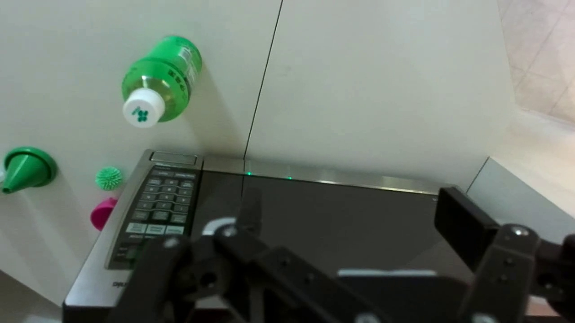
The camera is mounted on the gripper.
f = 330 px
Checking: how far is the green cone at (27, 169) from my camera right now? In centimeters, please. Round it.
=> I'd say 48 cm.
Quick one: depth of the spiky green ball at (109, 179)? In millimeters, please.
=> It's roughly 522 mm from the lens.
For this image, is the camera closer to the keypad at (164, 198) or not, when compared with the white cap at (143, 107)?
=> no
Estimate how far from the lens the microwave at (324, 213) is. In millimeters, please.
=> It's about 465 mm away.
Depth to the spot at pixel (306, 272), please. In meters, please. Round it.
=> 0.09 m from the camera.
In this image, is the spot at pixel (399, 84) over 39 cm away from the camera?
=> yes
